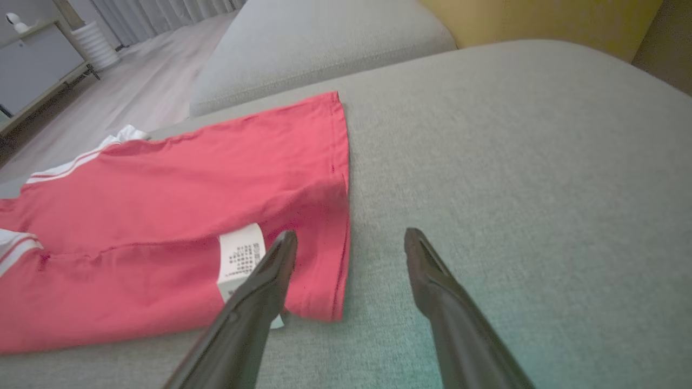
extra depth of the garment at pixel (x=190, y=179) over the surface at (x=311, y=265): 8.3 centimetres
deeper object, the surface at (x=356, y=301) vs the surface at (x=295, y=76): the surface at (x=295, y=76)
the cushion at pixel (x=514, y=162) to the label at pixel (x=237, y=257) depth separation: 4.1 centimetres
depth at the surface at (x=507, y=67): 28.0 centimetres
